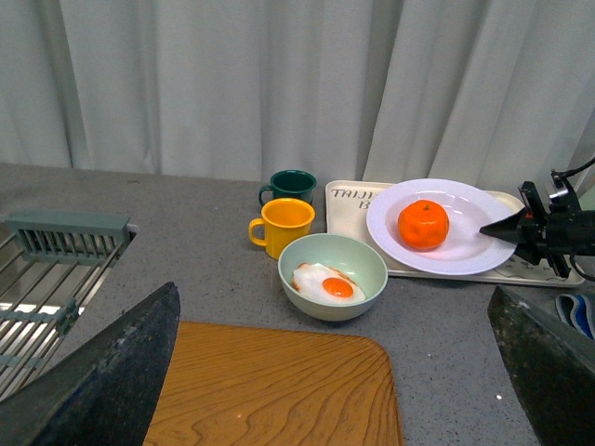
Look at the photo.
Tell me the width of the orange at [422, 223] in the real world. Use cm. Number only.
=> 7.4
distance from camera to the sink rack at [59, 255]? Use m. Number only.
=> 0.632
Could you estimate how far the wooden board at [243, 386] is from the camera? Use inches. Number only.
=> 14.2
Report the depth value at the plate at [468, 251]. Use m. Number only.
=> 0.577
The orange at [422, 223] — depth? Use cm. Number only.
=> 54.9
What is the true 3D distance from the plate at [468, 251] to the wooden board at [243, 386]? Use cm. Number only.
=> 40.3
